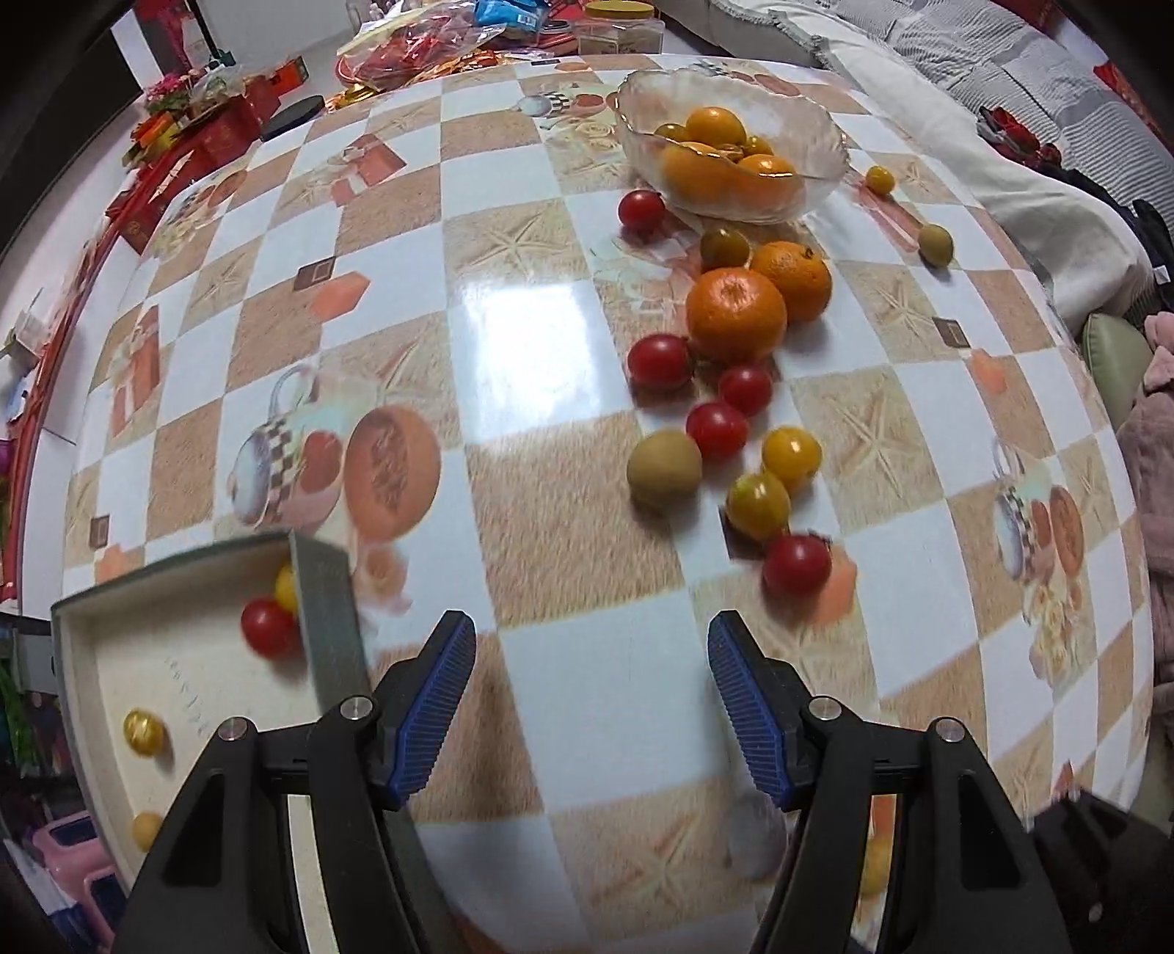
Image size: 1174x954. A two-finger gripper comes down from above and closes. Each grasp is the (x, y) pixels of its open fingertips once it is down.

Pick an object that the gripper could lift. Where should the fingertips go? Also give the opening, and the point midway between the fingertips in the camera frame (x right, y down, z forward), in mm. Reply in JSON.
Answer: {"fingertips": [[658, 413], [660, 542]], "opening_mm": 46, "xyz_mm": [23, -9, 150]}

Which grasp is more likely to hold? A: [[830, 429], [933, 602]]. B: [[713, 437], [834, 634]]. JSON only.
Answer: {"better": "B", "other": "misses"}

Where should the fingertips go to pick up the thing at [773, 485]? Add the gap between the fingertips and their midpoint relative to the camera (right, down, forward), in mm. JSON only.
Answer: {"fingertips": [[721, 583], [811, 503]], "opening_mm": 45, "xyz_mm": [60, 14, 145]}

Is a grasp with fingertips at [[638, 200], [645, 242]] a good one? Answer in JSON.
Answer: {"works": true}

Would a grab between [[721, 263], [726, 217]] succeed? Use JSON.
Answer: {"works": false, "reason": "misses"}

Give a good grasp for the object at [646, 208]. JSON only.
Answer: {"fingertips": [[610, 259], [669, 189]]}

